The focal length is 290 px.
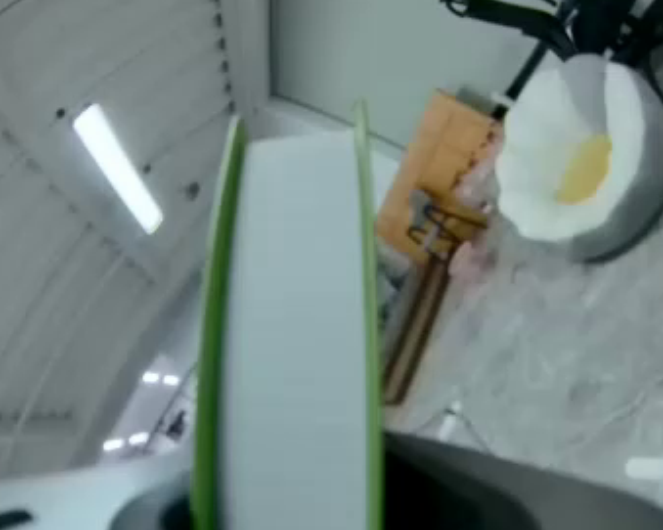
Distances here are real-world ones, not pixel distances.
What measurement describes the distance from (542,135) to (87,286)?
3257mm

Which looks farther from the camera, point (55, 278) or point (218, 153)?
point (218, 153)

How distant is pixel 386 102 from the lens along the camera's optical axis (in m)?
2.48

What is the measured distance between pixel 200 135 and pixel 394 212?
2138 millimetres

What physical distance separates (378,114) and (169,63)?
1822 mm

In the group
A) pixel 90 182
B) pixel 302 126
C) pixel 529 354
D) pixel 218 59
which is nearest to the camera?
pixel 529 354

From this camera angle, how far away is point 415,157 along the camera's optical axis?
250.8 centimetres

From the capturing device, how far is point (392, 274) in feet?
13.13

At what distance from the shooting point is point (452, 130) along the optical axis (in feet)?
6.97

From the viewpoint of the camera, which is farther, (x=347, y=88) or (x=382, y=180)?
(x=382, y=180)

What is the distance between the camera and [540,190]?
1.19 m

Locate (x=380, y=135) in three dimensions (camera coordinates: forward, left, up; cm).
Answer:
(280.9, -48.3, 127.6)

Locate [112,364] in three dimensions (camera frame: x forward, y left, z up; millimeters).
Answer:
(2538, 2292, -1011)

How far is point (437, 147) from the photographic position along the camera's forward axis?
2.32 m

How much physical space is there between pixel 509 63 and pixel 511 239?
49.44 inches

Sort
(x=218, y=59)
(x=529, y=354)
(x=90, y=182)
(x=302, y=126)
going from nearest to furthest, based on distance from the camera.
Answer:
(x=529, y=354)
(x=90, y=182)
(x=218, y=59)
(x=302, y=126)

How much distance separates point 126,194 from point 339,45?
2.03m

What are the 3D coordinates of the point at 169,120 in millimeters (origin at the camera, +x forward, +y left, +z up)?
(2182, 1345, 1239)

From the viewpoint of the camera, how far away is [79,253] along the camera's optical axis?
187.5 centimetres

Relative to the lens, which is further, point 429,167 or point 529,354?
point 429,167

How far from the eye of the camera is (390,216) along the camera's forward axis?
3.26 m

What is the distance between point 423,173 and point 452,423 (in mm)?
2069

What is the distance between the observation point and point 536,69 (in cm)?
164.2
